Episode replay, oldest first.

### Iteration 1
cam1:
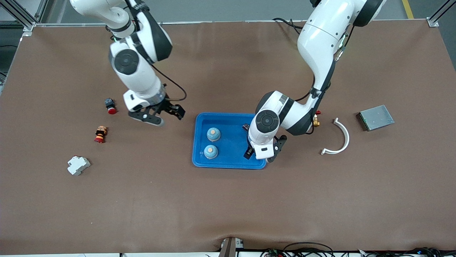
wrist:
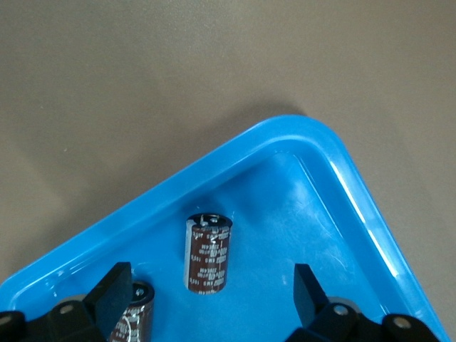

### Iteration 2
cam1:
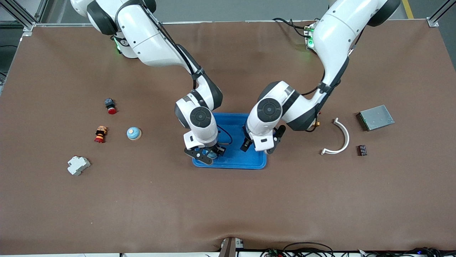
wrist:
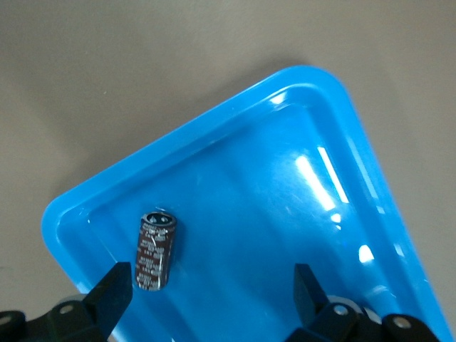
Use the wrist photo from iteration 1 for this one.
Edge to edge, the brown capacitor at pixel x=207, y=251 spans 2.7 centimetres.
